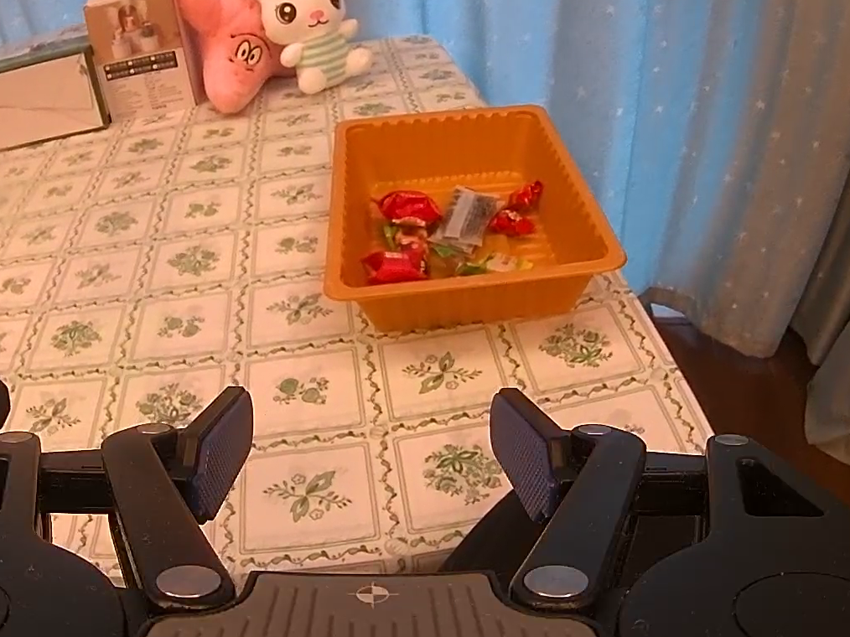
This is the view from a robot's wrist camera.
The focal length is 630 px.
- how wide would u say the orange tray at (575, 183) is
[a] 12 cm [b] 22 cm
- [b] 22 cm
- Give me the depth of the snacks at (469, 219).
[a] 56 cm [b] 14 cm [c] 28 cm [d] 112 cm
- [a] 56 cm
